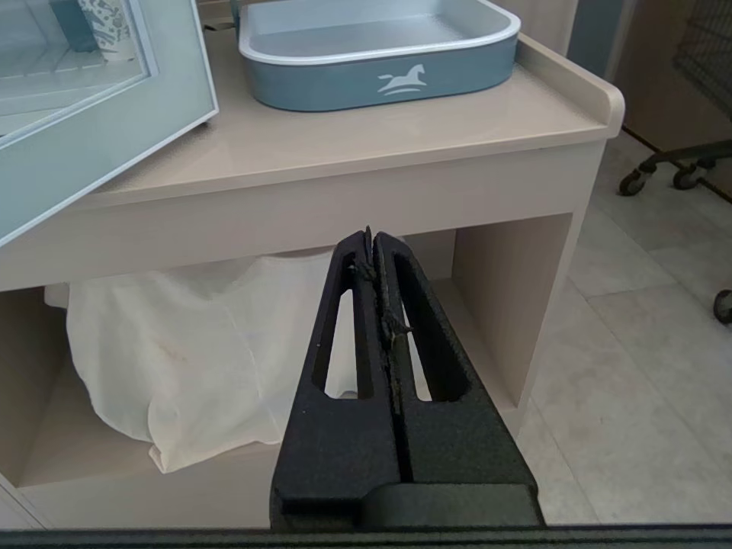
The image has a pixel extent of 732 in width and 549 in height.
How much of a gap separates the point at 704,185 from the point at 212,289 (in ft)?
6.602

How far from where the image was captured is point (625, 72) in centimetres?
227.5

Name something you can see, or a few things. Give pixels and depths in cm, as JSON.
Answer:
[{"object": "blue-patterned paper cup", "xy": [104, 23], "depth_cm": 53.1}]

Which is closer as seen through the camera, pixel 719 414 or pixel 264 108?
pixel 264 108

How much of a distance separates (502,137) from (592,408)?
1.007 metres

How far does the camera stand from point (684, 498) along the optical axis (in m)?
1.120

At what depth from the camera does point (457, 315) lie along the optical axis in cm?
96.8

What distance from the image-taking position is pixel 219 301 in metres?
0.683

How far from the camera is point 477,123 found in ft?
1.720

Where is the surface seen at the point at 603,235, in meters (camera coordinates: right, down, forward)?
(0.809, -0.135, 1.748)

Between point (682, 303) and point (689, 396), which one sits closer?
point (689, 396)

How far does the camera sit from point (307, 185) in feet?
1.594

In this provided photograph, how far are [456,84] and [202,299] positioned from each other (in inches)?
16.91

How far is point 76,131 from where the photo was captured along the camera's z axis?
1.285 feet

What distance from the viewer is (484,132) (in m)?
0.508

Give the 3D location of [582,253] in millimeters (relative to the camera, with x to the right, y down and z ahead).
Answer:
(702, -69, 1664)

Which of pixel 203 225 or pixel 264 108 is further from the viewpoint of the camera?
pixel 264 108

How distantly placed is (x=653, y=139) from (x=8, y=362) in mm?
2423
